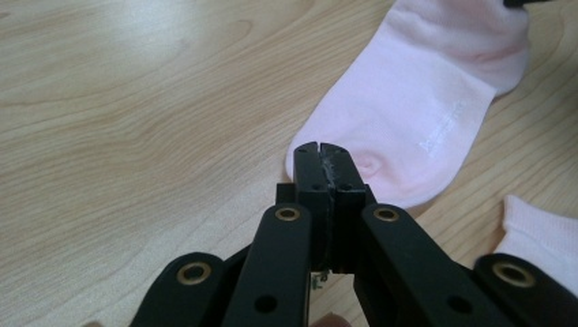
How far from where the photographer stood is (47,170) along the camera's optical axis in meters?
0.123

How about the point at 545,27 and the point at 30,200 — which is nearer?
the point at 30,200

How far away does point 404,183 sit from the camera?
0.457 ft

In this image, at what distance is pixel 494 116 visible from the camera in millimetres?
177

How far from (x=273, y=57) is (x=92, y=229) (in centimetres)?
12.5

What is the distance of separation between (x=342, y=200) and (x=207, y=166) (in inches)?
3.13

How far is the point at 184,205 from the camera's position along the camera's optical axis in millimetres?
126

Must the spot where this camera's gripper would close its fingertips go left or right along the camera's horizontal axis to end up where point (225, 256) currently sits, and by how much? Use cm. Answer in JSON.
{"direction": "left", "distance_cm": 3.6}

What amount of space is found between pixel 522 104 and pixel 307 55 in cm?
14.1

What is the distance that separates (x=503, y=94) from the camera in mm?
188

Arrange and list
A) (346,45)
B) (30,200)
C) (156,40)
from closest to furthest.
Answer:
(30,200) < (156,40) < (346,45)

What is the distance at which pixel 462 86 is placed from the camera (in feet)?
0.587

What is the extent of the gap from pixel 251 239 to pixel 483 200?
4.65 inches

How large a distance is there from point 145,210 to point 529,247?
17.3 cm

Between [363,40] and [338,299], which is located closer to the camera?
[338,299]

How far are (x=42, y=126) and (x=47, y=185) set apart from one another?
0.031m

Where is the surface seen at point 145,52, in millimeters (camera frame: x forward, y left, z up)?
(159, 77, 60)

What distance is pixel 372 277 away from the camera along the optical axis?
7.0 cm

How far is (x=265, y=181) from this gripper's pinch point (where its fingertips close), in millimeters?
31

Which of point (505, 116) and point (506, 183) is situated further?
point (505, 116)

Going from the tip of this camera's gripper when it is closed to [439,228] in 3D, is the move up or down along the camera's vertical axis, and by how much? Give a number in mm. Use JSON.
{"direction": "down", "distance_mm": 24}

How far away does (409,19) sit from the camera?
0.189m

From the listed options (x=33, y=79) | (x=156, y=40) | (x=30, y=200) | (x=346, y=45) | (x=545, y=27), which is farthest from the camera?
(x=545, y=27)

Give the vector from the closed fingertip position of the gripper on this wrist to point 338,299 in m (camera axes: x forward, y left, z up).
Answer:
(0.005, -0.010, -0.048)

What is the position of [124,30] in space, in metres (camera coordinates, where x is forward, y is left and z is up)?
(0.164, 0.091, 0.074)

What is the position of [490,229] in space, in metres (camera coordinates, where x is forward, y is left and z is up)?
(0.142, -0.098, -0.033)

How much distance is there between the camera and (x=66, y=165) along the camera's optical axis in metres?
0.125
